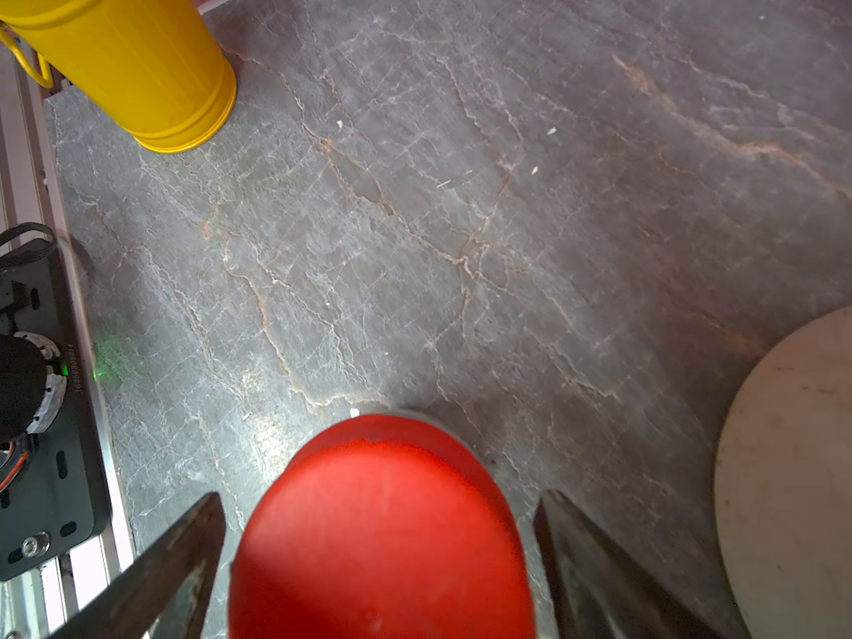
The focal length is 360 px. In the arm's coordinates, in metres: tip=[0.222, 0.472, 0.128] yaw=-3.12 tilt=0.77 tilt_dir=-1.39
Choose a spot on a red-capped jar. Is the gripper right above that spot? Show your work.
Red-capped jar: at (380, 531)
Going straight down, the gripper lands at: (378, 517)
Gap right in the image ≈ 0.003 m
Gap up in the image ≈ 0.001 m
Image right, in the arm's axes = (cos(yaw), sin(yaw)) = (cos(-3.12), sin(-3.12)) = (-1.000, -0.022)
Image up, in the arm's axes = (-sin(yaw), cos(yaw)) = (0.022, -1.000)
Move = gap right × image right + gap up × image up = 0.003 × (-1.000, -0.022) + 0.001 × (0.022, -1.000) = (-0.003, -0.001) m
Goal = tip + move = (0.222, 0.472) + (-0.003, -0.001) = (0.219, 0.471) m
Distance to move = √((-0.003)² + (-0.001)²) = 0.003 m
Lined up (within 0.02 m)? 0.003 < 0.02, so yes
